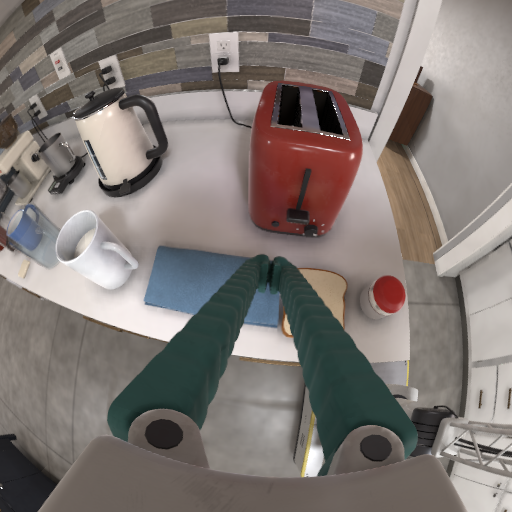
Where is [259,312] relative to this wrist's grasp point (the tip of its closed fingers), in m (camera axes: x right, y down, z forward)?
(-0.014, 0.061, 0.020)

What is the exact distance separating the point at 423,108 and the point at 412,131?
0.34 metres

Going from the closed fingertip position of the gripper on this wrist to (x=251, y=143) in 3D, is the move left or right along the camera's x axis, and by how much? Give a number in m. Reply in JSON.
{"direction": "left", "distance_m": 0.025}

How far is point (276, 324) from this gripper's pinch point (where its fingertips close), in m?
0.08

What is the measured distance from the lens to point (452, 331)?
3.713 feet

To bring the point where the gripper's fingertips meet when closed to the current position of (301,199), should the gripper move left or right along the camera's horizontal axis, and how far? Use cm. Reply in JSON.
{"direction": "right", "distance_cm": 4.5}

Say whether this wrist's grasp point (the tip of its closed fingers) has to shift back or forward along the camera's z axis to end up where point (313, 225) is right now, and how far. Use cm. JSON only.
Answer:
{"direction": "forward", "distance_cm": 4.2}

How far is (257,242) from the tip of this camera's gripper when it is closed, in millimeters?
97

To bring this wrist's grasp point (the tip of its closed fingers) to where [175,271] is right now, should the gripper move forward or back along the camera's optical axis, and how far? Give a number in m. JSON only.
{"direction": "forward", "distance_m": 0.047}

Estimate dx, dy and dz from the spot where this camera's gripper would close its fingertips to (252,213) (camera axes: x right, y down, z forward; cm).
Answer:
(-2.5, -9.6, 6.7)

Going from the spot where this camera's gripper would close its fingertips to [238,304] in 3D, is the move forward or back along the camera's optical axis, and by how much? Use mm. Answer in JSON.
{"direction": "back", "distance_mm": 161}

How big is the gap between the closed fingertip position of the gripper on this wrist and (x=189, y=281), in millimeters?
134

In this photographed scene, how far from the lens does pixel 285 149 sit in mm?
235

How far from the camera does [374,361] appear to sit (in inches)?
11.53

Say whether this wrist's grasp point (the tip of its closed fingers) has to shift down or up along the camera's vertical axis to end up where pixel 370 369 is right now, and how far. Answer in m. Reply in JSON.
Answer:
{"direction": "down", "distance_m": 0.025}

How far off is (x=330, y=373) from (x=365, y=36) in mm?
655

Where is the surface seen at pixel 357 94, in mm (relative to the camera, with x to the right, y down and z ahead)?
(281, -448, 443)

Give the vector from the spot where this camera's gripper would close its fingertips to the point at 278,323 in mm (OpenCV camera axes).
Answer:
(16, 80, 22)

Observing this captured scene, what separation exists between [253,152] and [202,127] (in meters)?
0.41

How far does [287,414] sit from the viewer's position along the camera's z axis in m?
0.97
